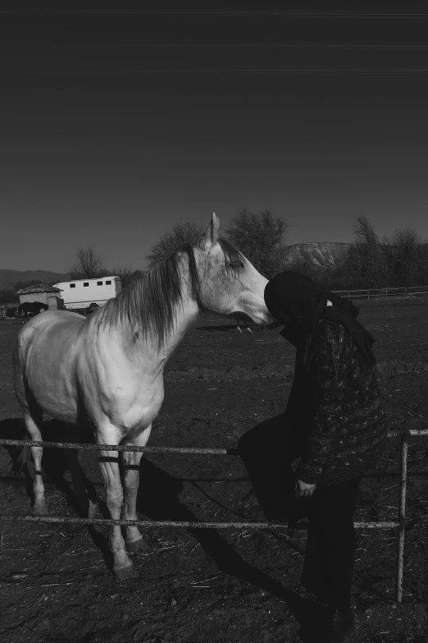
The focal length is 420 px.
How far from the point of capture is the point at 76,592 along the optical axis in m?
2.80

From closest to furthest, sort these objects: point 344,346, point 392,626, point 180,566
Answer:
point 344,346
point 392,626
point 180,566

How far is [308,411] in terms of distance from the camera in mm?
2014

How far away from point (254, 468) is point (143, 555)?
1.58 m

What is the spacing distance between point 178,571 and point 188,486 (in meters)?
1.33

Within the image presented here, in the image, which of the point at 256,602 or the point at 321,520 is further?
the point at 256,602

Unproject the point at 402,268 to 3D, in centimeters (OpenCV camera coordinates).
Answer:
(2085, -588, 4662)

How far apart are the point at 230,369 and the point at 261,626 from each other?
23.6 ft

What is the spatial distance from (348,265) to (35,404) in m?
46.6

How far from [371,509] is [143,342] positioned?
249 centimetres

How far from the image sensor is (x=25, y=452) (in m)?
4.40

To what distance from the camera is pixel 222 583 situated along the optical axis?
2848 mm

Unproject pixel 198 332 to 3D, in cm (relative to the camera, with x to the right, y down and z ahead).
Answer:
(-64, 45, 1789)

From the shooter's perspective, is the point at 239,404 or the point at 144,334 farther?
the point at 239,404

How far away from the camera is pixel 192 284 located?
2.86 metres

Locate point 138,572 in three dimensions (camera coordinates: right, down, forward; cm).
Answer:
(-53, 179, 301)

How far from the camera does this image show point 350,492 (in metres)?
2.09

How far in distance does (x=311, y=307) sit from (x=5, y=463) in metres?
4.78

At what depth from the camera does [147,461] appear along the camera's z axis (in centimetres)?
496

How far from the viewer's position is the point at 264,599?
266cm

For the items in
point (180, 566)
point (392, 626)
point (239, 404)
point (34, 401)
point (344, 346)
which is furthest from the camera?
point (239, 404)

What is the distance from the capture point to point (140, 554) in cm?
323

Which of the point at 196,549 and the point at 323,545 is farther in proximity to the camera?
the point at 196,549
